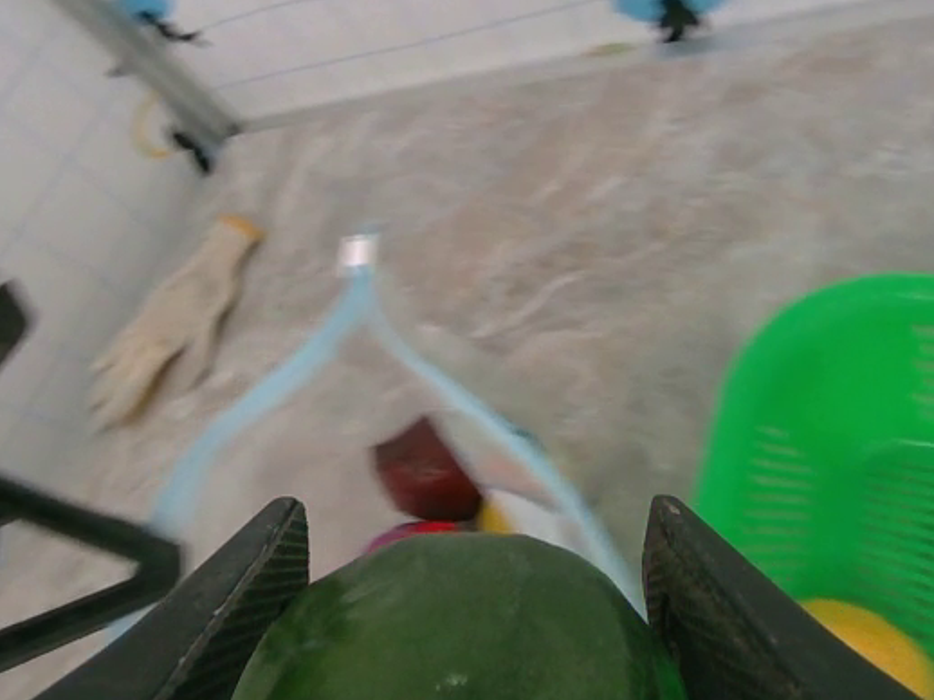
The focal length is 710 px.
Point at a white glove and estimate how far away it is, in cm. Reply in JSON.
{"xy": [175, 323], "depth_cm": 67.6}
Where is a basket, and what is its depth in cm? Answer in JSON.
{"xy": [869, 466], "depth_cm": 33.7}
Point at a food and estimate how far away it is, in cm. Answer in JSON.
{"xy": [448, 621], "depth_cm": 8.0}
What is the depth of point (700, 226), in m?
0.459
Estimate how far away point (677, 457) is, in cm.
38.9
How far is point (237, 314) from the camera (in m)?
0.653
